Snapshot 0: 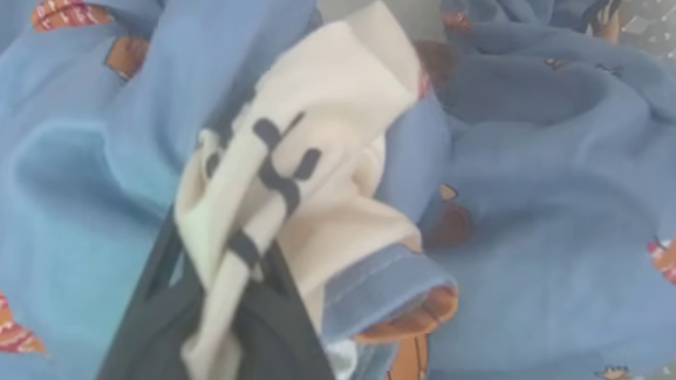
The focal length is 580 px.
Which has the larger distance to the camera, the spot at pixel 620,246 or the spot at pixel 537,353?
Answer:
the spot at pixel 537,353
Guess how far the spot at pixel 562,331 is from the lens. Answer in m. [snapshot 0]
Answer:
0.154 m
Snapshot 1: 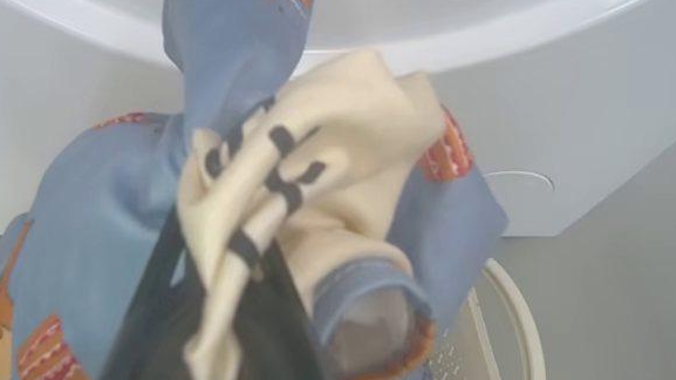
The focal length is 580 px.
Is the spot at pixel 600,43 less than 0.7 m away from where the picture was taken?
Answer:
yes
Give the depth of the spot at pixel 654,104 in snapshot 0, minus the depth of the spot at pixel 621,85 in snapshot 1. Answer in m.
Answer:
-0.224 m
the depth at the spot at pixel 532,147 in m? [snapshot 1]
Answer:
0.415 m
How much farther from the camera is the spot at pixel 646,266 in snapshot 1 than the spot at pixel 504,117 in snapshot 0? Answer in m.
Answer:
0.436 m
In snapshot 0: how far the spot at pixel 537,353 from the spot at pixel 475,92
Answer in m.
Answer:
0.068 m
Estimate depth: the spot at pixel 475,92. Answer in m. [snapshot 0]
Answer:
0.166 m
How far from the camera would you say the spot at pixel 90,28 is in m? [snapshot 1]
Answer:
0.258 m
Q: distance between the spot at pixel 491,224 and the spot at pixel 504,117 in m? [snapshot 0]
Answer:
0.026 m
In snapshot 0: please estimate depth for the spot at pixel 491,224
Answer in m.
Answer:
0.154 m
